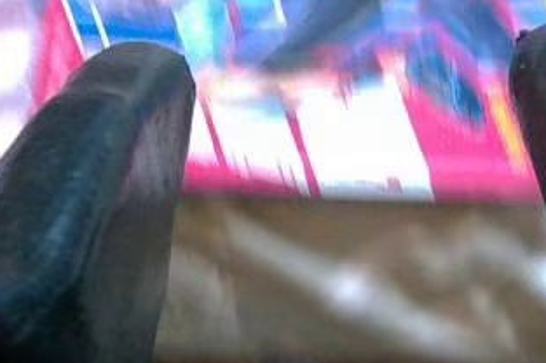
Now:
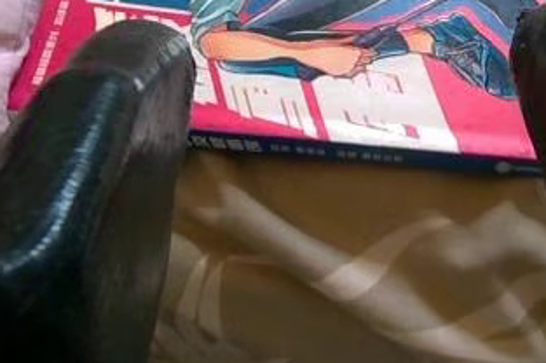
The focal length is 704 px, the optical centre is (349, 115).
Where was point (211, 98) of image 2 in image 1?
[205, 138]
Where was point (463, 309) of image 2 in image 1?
[439, 301]
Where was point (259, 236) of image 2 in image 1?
[259, 254]
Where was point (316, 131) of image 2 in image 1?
[302, 166]
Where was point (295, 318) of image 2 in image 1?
[296, 312]
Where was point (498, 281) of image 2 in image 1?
[469, 279]
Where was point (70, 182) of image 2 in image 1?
on the gripper
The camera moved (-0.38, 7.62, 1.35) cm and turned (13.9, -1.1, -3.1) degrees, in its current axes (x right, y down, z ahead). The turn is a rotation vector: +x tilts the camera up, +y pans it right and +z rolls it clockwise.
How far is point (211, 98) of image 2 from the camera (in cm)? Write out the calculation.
In image 1: (205, 138)
Lens distortion: small
With the camera's turn undone = (205, 138) rotated by (-13.9, 1.1, 3.1) degrees = (208, 305)
Shift in y = 305 - 98 = 207 px
Pixels from centre = 305 - 115 = 190 px
Depth = (focal length * move down - pixels from centre * move ahead) / shift = (704 * 7.62 - 190 * 1.35) / 207 = (5364.48 - 256.5) / 207 = 5107.98 / 207 = 24.7 cm
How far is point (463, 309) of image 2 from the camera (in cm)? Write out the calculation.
In image 1: (439, 301)
Lens distortion: small
With the camera's turn undone = (439, 301) rotated by (-13.9, 1.1, 3.1) degrees = (447, 507)
Shift in y = 507 - 309 = 198 px
Pixels from centre = 507 - 115 = 392 px
Depth = (focal length * move down - pixels from centre * move ahead) / shift = (704 * 7.62 - 392 * 1.35) / 198 = (5364.48 - 529.2) / 198 = 4835.28 / 198 = 24.4 cm
